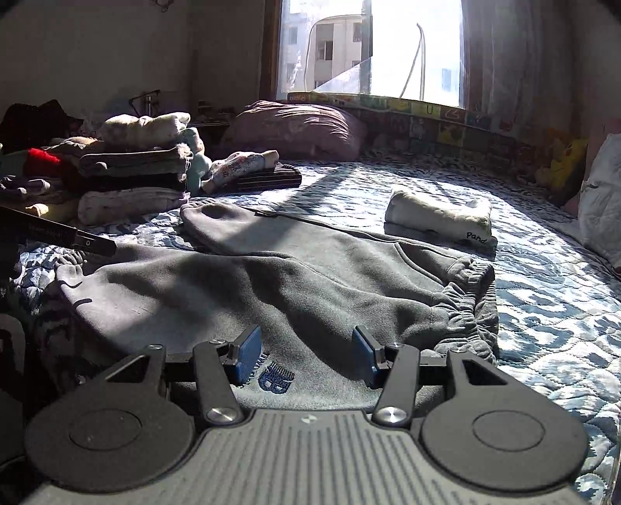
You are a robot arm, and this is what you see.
Prompt: Compute the depth of point (448, 222) in camera coordinates.
A: 12.6 inches
B: 17.7 inches
Response: B

Prompt: what's the gap in depth from point (473, 63) to point (164, 67)
A: 15.5 inches
B: 29.2 inches
Response: A

Prompt: What's the distance from my viewpoint to point (109, 335)?
A: 7.9 inches
B: 4.1 inches
Response: A

Prompt: camera to point (208, 35) distance pls
A: 7.7 inches
B: 16.1 inches
C: 33.8 inches
D: 71.0 inches
Response: D

Prompt: Please tell me the depth of point (88, 358) as seen from the camera.
A: 7.6 inches
B: 3.6 inches
Response: A

Prompt: In this picture, how far from the camera is point (313, 339)?
A: 40.0 inches
B: 8.6 inches
C: 86.3 inches
D: 18.6 inches
Response: B

